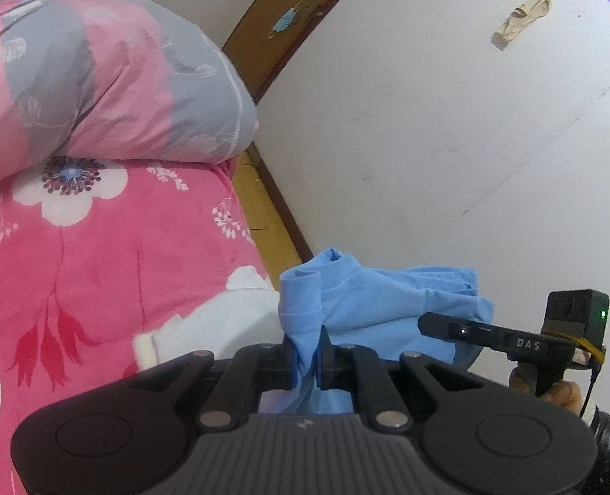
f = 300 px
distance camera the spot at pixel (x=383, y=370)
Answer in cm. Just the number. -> 8.3
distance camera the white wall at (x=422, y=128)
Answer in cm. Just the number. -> 102.8
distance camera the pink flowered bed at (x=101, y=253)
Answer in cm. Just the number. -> 37.5
